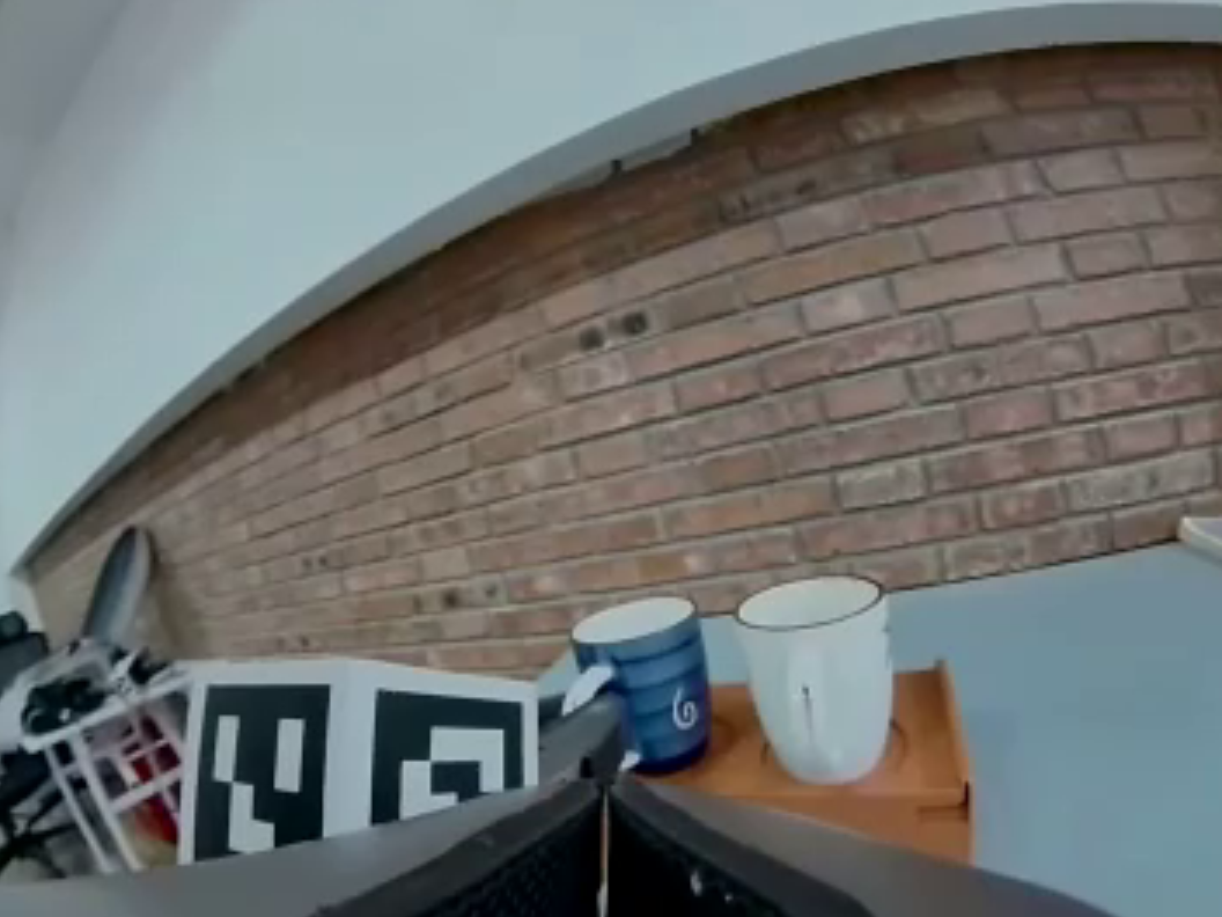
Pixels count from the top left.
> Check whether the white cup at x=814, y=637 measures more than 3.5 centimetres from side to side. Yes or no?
yes
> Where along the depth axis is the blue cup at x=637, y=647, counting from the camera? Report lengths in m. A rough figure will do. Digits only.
0.28
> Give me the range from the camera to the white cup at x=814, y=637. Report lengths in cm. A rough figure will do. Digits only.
22
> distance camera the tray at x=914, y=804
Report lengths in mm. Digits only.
209
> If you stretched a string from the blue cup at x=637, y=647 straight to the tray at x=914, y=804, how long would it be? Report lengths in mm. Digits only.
158
